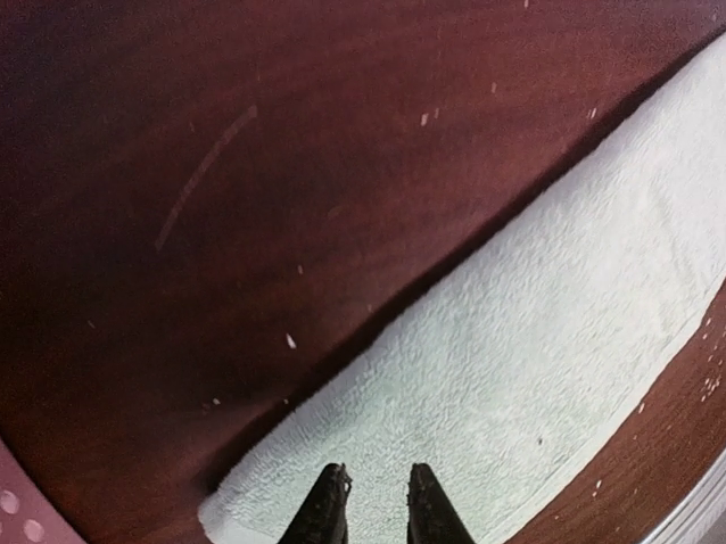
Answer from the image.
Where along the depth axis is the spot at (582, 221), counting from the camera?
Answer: 14.0 cm
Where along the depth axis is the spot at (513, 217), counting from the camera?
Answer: 13.7 cm
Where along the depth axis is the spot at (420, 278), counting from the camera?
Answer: 13.2 cm
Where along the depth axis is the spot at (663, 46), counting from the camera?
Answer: 15.2 cm
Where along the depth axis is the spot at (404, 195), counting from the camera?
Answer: 12.7 cm
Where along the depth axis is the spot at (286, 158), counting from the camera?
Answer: 11.8 cm
